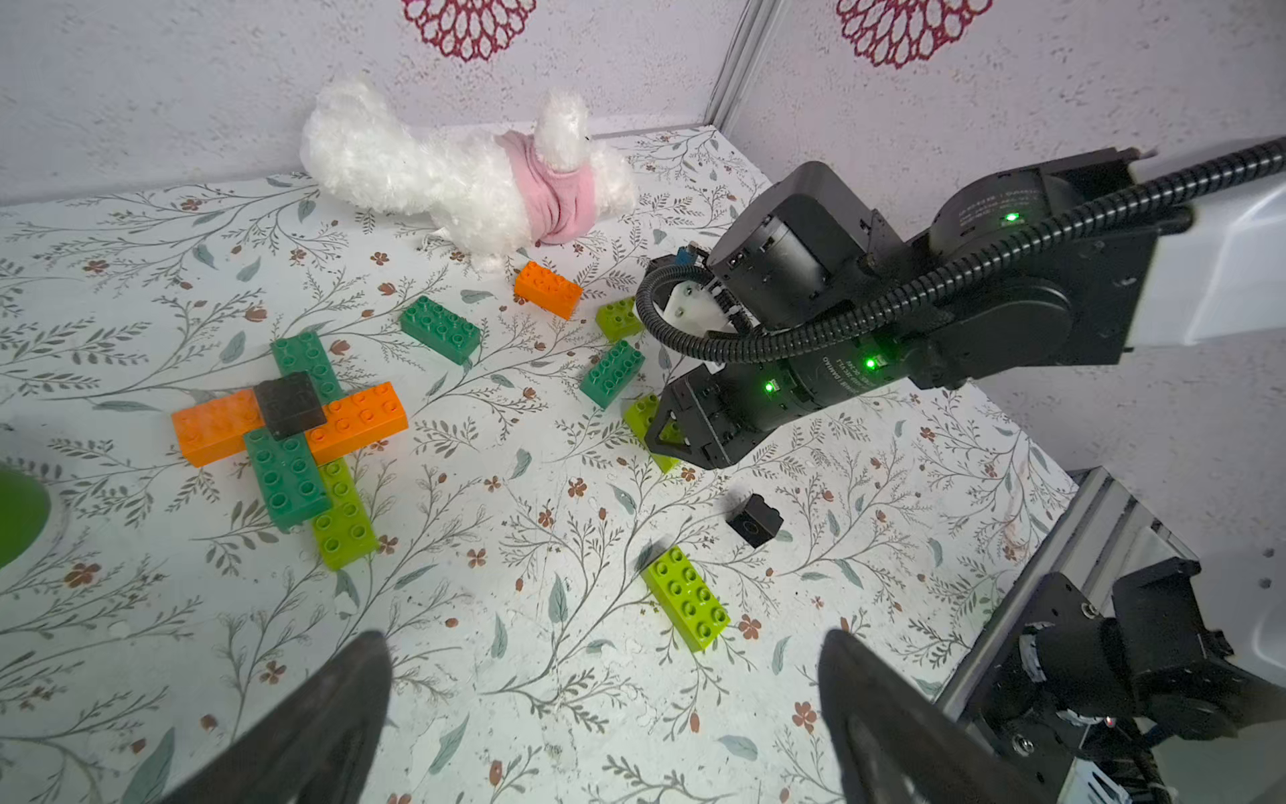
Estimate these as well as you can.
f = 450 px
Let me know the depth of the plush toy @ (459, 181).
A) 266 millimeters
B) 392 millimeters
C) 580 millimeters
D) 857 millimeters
B
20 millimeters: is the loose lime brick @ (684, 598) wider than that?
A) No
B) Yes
B
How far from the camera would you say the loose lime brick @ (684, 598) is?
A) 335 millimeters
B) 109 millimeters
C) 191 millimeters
A
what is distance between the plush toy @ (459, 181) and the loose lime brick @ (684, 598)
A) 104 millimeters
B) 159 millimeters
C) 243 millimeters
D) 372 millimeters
D
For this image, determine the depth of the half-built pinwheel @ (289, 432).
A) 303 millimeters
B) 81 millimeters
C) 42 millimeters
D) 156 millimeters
A
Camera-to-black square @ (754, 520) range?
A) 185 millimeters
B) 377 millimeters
B
